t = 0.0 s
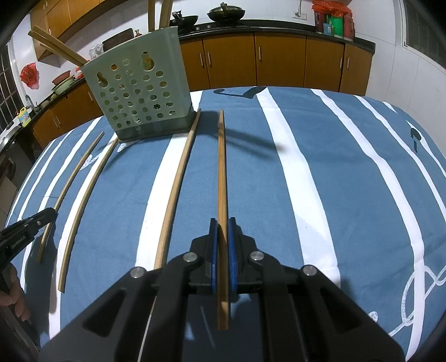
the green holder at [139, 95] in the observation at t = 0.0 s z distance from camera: 177 millimeters
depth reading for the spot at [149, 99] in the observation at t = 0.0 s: 184 millimeters
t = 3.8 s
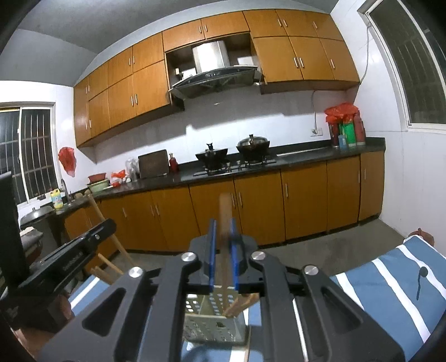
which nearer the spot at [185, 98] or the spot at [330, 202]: the spot at [330, 202]
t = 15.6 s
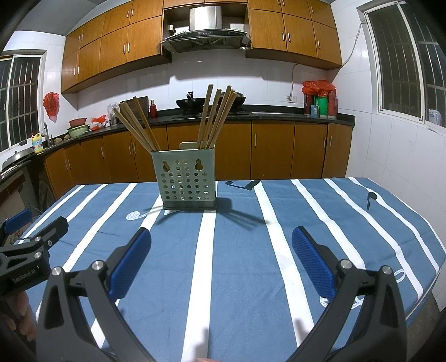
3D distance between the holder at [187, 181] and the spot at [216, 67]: 1877 millimeters
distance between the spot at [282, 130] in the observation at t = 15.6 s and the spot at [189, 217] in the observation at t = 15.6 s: 1359 millimeters
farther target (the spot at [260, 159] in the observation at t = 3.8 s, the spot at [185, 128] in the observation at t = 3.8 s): the spot at [185, 128] in the observation at t = 3.8 s
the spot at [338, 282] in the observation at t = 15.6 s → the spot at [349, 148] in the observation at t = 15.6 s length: 2025 millimeters
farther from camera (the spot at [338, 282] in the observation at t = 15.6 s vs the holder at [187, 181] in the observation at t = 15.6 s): the holder at [187, 181] in the observation at t = 15.6 s
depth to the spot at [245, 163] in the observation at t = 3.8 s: 1498 millimeters
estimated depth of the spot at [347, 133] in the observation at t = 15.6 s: 1425 millimeters
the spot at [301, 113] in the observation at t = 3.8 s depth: 1664 millimeters
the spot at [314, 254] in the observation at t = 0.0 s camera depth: 106 millimeters
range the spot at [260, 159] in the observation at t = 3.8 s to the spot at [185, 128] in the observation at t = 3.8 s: 931 millimeters
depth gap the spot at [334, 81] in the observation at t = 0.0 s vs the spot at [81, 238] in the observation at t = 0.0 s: 943 millimeters
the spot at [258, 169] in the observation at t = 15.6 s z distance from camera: 1604 millimeters
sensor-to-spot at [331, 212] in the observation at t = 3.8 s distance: 1294 millimeters
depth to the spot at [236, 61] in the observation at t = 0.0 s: 1056 millimeters
